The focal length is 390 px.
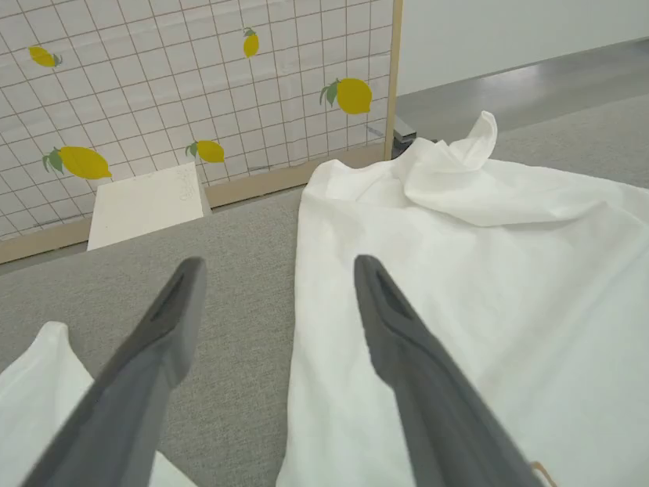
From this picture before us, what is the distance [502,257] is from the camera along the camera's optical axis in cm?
30.4

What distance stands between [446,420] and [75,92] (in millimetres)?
814

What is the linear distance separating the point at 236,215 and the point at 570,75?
1.338 m

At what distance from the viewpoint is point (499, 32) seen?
3.545 feet

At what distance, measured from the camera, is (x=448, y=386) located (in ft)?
0.236

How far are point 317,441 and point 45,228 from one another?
0.881 m

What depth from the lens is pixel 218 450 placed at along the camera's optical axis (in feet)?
0.695

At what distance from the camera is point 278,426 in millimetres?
222

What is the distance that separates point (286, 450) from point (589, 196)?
1.040 feet

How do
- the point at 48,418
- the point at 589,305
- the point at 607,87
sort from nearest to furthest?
the point at 48,418 < the point at 589,305 < the point at 607,87

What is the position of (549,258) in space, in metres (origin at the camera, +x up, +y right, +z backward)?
(-0.011, 0.161, -0.302)

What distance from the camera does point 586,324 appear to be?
0.859 ft

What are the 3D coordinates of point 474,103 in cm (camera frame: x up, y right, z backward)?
(41.6, 43.9, -120.5)

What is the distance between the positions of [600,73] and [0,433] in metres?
1.654

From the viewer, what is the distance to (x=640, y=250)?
0.993 ft

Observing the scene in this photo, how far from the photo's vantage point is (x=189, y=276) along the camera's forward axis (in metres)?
0.095

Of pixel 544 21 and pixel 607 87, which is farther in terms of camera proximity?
pixel 607 87

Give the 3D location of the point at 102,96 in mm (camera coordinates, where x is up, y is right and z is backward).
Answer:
(280, -419, -666)

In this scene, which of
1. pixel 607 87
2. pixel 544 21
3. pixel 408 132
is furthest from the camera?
pixel 607 87

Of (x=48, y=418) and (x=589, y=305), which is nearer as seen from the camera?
(x=48, y=418)

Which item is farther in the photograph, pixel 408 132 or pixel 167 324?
pixel 408 132

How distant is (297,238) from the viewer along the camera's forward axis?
1.102ft

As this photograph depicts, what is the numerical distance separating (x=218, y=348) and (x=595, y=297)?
9.96 inches
